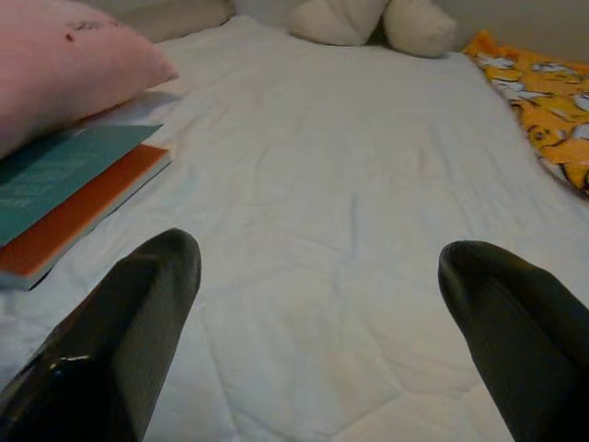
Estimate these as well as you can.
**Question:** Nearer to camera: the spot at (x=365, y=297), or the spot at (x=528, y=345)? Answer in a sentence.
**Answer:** Measured from the camera, the closer of the spot at (x=365, y=297) and the spot at (x=528, y=345) is the spot at (x=528, y=345).

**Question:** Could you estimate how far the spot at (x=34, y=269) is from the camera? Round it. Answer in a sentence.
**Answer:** From the viewpoint of this photo, the spot at (x=34, y=269) is 28 centimeters away.

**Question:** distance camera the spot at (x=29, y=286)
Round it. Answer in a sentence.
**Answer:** The spot at (x=29, y=286) lies at roughly 28 centimeters from the camera.

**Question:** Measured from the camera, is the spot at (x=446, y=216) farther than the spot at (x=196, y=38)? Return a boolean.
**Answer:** False

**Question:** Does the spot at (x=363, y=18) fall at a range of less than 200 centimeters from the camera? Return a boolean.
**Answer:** True

